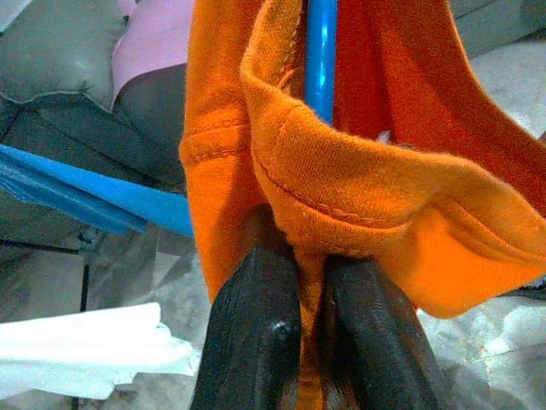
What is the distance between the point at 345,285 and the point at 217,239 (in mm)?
54

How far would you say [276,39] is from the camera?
0.262 ft

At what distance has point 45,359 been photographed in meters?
0.52

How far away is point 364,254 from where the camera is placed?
0.214 ft

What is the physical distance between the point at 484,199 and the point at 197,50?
0.286 feet

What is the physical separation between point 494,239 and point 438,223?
0.02 meters

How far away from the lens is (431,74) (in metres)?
0.10

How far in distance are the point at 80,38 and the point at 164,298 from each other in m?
0.69

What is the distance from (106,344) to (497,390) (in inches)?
27.66

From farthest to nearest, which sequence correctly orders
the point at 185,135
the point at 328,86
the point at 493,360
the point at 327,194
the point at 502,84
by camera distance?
the point at 502,84 > the point at 493,360 > the point at 185,135 > the point at 328,86 > the point at 327,194

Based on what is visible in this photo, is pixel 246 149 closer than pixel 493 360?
Yes

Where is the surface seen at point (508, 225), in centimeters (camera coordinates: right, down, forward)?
(6.0, 0.5, 8.7)

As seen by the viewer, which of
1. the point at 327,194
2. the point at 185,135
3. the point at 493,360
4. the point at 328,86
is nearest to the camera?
the point at 327,194

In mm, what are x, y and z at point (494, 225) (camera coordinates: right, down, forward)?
(57, 5, 88)

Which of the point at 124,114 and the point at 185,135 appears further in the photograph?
the point at 124,114

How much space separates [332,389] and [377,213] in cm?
3.5

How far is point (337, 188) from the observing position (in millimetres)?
60

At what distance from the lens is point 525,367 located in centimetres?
61.7

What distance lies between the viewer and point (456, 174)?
6.6 cm

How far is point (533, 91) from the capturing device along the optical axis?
2.740 feet

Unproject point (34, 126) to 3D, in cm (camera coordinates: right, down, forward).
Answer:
(-56.4, -18.4, 80.7)

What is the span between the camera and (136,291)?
1.03 metres

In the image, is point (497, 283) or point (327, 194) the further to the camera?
point (497, 283)
